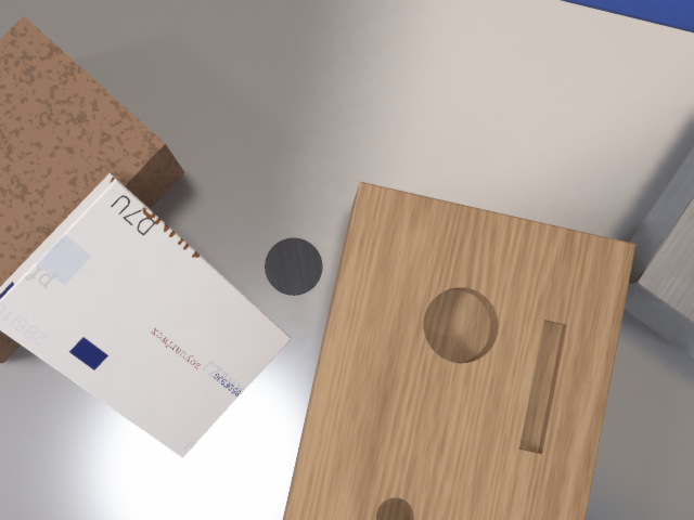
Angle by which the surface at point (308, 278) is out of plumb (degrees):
90 degrees
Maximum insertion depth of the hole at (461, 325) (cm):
1.2cm
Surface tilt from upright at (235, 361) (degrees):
55 degrees
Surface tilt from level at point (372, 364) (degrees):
0 degrees
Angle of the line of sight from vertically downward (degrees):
6 degrees
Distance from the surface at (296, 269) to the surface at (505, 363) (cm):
8.5cm
